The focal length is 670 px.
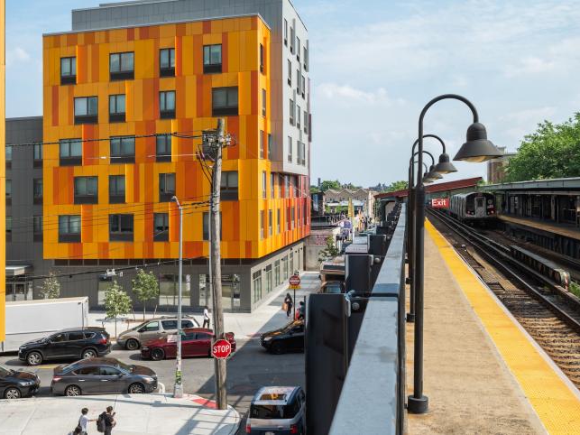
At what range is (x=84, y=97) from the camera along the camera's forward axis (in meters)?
47.7

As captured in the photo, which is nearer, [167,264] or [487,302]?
[487,302]

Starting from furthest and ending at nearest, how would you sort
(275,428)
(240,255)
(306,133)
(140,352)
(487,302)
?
1. (306,133)
2. (240,255)
3. (140,352)
4. (487,302)
5. (275,428)

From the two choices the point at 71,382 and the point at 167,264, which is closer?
the point at 71,382

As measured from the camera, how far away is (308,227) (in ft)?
238

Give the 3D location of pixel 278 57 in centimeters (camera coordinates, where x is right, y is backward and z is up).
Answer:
(-98, -5408, 1283)

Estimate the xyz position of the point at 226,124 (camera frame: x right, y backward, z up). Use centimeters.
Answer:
(-443, -4679, 652)

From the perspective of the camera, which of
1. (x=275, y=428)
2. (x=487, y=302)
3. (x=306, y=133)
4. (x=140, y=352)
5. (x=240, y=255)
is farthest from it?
(x=306, y=133)

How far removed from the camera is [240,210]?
46312 mm

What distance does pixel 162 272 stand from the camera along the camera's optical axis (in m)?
47.2

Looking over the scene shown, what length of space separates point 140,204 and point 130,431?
1080 inches

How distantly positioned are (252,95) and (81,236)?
1598 cm

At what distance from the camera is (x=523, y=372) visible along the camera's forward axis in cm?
1355

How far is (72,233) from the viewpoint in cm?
4816

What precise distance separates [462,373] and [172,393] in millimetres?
15804

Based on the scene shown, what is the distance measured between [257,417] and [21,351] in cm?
1787

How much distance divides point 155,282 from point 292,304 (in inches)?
365

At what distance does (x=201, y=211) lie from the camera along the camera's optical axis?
46.3 metres

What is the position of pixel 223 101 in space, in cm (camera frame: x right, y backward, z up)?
(-468, -4677, 809)

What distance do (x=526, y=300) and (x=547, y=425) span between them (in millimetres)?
19461

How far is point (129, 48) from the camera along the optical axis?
47.2 m

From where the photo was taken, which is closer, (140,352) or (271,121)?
(140,352)

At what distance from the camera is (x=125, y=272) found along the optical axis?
1862 inches
